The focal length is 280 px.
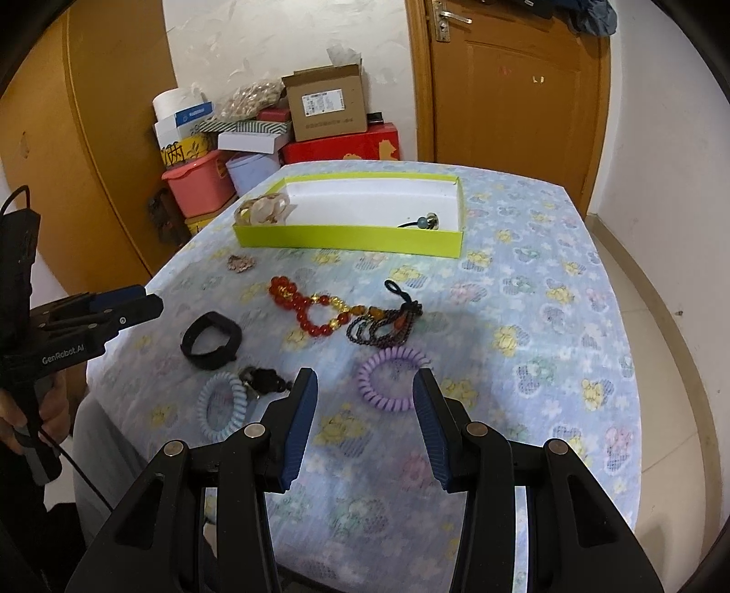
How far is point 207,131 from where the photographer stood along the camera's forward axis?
0.70 meters

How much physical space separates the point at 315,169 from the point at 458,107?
70.0cm

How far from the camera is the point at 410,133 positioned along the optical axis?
928 millimetres

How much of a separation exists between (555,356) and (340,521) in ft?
0.65

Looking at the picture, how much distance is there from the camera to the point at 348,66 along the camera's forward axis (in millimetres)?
614

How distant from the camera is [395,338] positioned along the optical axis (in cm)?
21.2

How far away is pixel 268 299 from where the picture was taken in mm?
267

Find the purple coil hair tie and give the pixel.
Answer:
(393,379)

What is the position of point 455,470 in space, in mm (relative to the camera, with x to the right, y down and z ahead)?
(25, 44, 64)

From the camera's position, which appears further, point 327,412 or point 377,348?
point 377,348

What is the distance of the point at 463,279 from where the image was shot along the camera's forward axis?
0.26 meters

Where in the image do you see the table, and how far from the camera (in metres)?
[570,319], 0.206 metres

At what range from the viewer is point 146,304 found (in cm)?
16.3

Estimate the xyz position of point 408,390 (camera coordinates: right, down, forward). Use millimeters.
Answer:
(31, 59, 190)

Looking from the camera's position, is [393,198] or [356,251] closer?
[356,251]

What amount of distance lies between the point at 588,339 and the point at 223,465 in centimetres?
27.1

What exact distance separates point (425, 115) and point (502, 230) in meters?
0.82

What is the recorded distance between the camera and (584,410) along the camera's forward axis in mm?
151

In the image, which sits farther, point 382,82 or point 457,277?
point 382,82

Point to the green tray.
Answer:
(351, 237)

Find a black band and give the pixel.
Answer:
[211,340]
